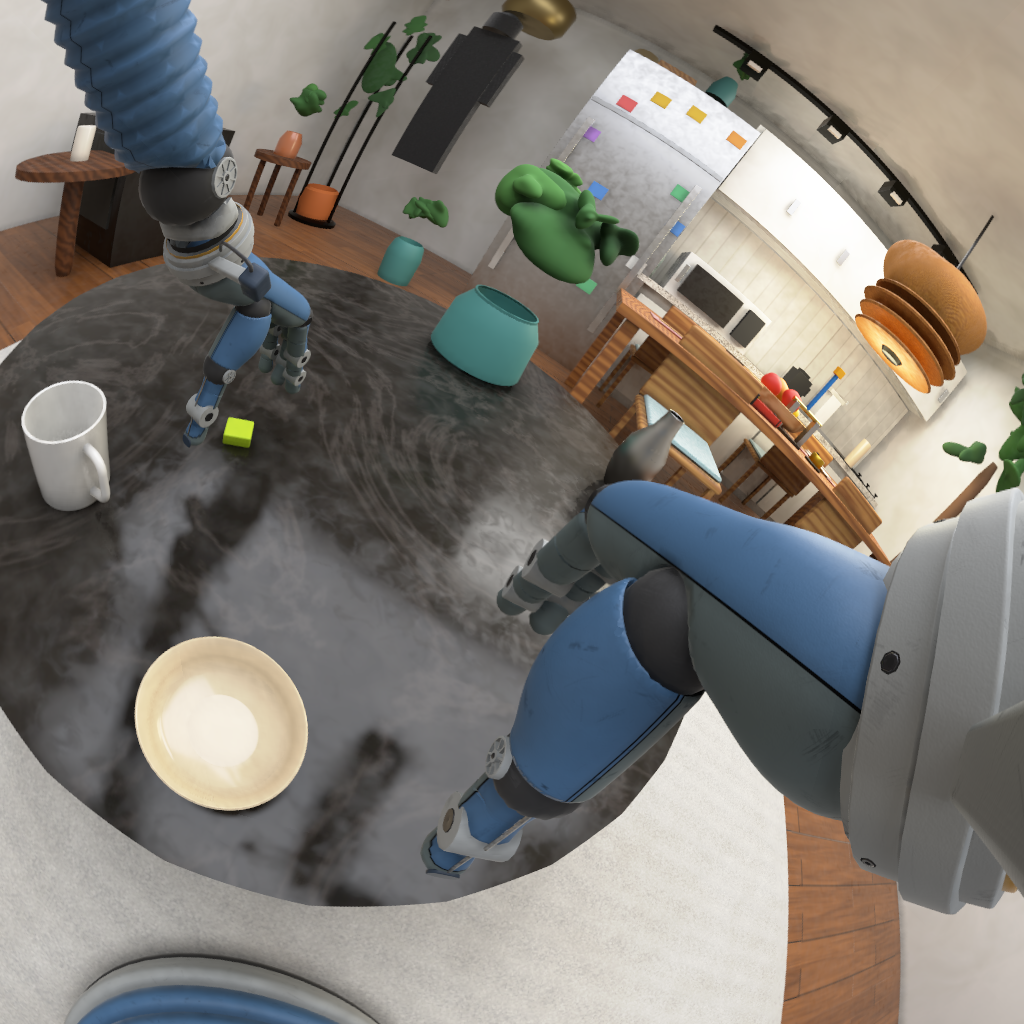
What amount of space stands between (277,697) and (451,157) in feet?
15.08

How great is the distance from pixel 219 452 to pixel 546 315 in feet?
9.55

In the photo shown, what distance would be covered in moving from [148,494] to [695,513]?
54.5 cm

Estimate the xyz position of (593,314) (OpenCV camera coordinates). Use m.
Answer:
(0.588, -1.424, 2.894)

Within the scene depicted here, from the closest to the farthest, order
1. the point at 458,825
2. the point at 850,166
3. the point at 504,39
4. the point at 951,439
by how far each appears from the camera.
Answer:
the point at 458,825 → the point at 504,39 → the point at 850,166 → the point at 951,439

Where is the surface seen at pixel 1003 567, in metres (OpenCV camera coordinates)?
(0.073, 0.008, 0.034)

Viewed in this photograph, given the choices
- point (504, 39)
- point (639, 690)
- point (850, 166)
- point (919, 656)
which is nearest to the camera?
point (919, 656)

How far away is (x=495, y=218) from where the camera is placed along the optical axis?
349.4 centimetres

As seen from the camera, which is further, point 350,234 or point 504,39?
point 350,234

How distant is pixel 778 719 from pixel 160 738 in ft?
1.34

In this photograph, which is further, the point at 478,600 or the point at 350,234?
the point at 350,234

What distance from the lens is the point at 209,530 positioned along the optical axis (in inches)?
16.17

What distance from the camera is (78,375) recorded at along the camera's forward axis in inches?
15.51

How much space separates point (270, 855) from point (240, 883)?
0.130 feet

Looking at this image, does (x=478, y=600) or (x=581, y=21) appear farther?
(x=581, y=21)

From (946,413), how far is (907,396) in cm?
51.5

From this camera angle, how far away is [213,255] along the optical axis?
0.854ft

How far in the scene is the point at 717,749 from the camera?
4.121 feet

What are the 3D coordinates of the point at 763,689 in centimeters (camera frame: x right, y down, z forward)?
(4.9, 3.5, 7.1)

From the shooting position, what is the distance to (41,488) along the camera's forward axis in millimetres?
271

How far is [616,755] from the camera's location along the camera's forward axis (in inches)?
4.41

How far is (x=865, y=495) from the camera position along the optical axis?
3.02m

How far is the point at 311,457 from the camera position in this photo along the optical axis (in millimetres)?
572
